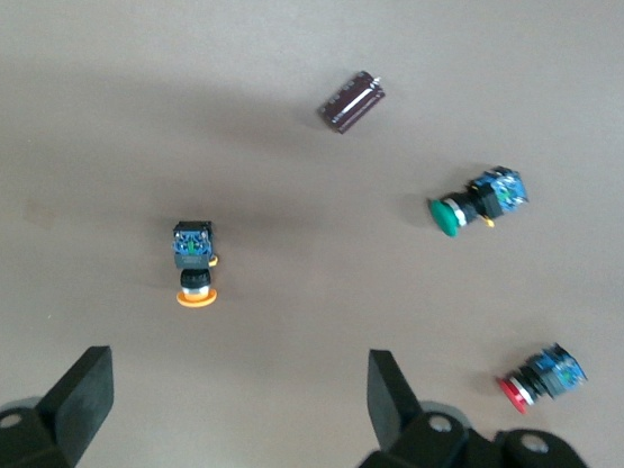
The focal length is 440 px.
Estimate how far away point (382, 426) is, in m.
0.13
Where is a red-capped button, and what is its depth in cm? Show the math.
Location: (542, 375)
Endpoints: (509, 399), (573, 359)
Apparent span = √((573 − 509)² + (399 − 359)²) = 75 px
Actual span ≈ 7.7 cm
Depth = focal length × actual span ÷ apparent span = 440 × 7.7 ÷ 75 = 45.2 cm
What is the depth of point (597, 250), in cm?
43.7
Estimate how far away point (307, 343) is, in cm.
47.0
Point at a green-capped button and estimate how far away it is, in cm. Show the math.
Location: (472, 201)
Endpoints: (438, 224), (522, 181)
Apparent span = √((522 − 438)² + (224 − 181)²) = 94 px
Actual span ≈ 8.2 cm
Depth = focal length × actual span ÷ apparent span = 440 × 8.2 ÷ 94 = 38.4 cm
